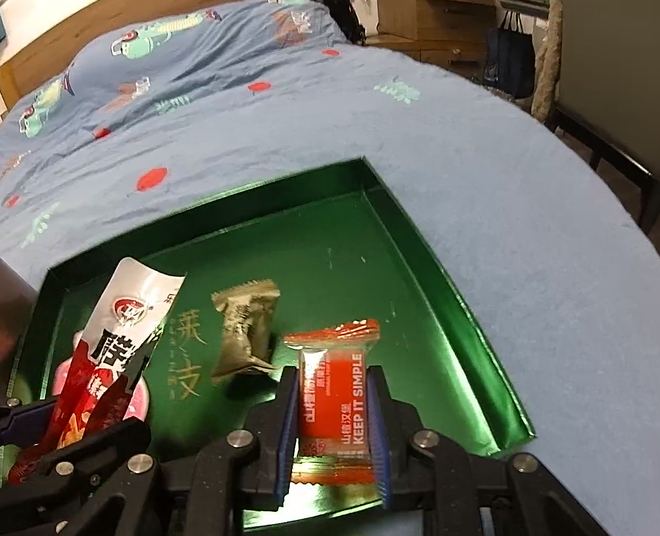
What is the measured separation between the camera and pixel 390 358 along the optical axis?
0.545 ft

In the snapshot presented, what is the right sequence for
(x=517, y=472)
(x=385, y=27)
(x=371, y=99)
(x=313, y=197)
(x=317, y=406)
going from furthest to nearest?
(x=385, y=27) > (x=371, y=99) > (x=313, y=197) > (x=317, y=406) > (x=517, y=472)

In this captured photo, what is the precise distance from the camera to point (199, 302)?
0.679 feet

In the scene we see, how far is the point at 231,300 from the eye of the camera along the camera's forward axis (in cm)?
17.0

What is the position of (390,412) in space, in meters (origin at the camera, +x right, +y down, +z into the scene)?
(0.017, 0.041, 0.088)

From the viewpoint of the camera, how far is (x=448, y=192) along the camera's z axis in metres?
0.248

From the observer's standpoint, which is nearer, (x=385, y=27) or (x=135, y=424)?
(x=135, y=424)

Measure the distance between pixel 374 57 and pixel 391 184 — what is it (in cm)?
47.2

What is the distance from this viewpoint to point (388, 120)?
34.7 centimetres

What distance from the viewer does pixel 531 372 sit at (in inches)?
5.67

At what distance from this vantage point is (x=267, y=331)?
0.173m

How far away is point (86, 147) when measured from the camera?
51.8 centimetres

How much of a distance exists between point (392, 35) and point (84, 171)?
1.484m

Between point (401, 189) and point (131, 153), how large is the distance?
16.11 inches

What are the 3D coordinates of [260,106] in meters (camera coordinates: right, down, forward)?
(-0.103, -0.241, 0.442)

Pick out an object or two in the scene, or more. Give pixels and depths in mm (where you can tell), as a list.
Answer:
- pouch (108,343): 121 mm
- small orange snack packet (334,387): 106 mm
- gold wrapped candy (244,333): 156 mm
- blue patterned bedspread (528,230): 212 mm
- grey chair (631,70)

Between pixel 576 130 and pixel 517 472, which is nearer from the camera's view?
pixel 517 472

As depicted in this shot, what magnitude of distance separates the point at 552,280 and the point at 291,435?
187 mm
